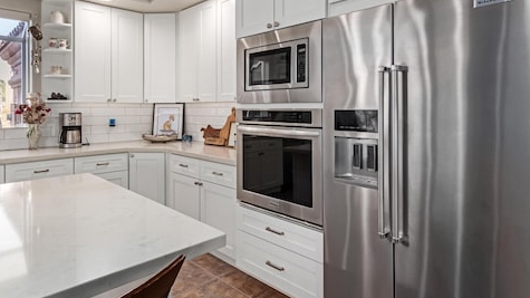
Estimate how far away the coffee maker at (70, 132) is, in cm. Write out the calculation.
Endpoints: (70, 112), (70, 147)
Real span ~ 37.1 cm
Span in the image = 147 - 112 = 35 px
Focal length ~ 340 px
Distance = focal length * real span / span in the image = 340 * 37.1 / 35 = 360.4 cm
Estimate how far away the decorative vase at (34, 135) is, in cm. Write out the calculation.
Endpoints: (33, 123), (33, 149)
Real span ~ 25.8 cm
Span in the image = 149 - 123 = 26 px
Distance = focal length * real span / span in the image = 340 * 25.8 / 26 = 337.4 cm
